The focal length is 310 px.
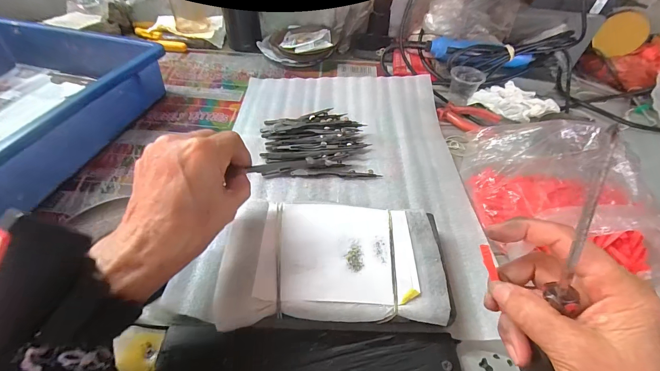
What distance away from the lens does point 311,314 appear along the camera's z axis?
0.778ft

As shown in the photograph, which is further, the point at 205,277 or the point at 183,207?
the point at 205,277

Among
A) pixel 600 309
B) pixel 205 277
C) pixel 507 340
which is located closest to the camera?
pixel 600 309

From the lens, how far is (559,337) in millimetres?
165

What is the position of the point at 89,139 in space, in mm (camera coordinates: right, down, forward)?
(-282, -54, 362)

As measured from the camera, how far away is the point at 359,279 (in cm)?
25.7

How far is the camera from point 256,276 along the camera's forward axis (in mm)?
251

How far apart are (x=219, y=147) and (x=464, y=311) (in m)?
0.242

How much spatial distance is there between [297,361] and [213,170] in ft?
0.503

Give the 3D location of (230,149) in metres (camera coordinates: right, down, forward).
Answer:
(-0.072, -0.026, 0.222)

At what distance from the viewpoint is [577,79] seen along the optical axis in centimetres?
58.9

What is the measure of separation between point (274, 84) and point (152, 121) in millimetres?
186

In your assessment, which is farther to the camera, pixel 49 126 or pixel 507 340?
pixel 49 126

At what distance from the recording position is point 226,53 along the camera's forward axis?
0.573 m

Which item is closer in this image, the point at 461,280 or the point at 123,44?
the point at 461,280

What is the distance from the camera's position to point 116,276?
0.173 metres

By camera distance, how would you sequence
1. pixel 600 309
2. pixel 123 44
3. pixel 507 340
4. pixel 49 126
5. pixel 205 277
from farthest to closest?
pixel 123 44 → pixel 49 126 → pixel 205 277 → pixel 507 340 → pixel 600 309

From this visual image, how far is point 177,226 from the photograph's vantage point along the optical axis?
7.45 inches

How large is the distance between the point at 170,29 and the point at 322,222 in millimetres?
518

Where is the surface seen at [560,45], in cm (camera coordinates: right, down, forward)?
(37.5, -22.8, 50.2)

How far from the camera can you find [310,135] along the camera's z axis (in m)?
0.403
